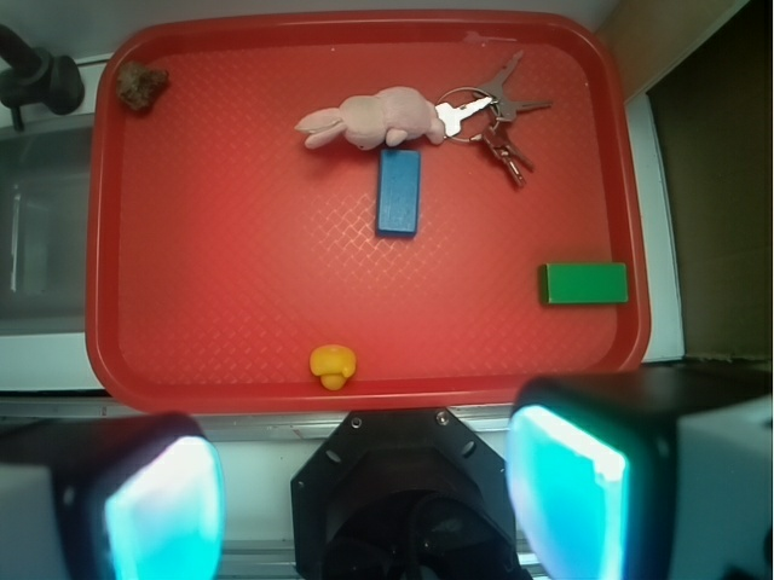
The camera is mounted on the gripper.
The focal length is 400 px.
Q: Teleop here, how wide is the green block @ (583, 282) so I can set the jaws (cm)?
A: 3.1 cm
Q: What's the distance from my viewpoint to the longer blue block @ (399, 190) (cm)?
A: 28.8 cm
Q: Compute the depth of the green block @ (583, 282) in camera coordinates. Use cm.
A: 28.3 cm
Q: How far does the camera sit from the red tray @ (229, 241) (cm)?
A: 29.7 cm
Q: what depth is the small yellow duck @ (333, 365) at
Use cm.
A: 27.4 cm
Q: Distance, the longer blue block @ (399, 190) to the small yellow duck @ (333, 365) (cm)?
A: 13.3 cm
